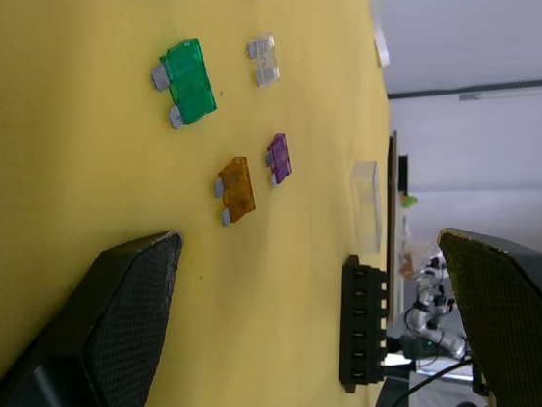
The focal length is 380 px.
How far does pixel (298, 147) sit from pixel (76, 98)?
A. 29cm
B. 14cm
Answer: B. 14cm
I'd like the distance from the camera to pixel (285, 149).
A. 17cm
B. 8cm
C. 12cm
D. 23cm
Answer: A. 17cm
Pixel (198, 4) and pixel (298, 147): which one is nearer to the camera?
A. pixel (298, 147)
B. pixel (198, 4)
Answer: B. pixel (198, 4)
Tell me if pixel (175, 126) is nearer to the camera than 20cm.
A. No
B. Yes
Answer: B. Yes
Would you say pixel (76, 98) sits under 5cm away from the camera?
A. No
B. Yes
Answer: A. No
